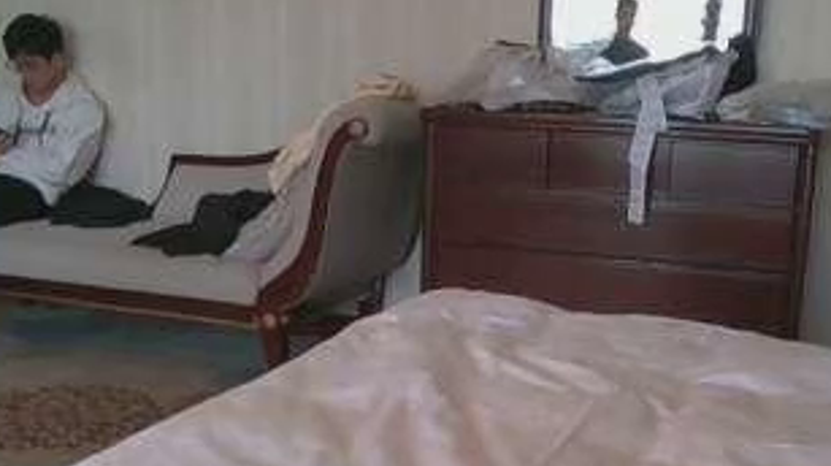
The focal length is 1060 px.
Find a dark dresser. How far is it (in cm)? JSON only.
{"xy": [523, 185], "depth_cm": 318.0}
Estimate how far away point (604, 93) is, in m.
3.116
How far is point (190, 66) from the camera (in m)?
3.995
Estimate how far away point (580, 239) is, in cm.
316.5
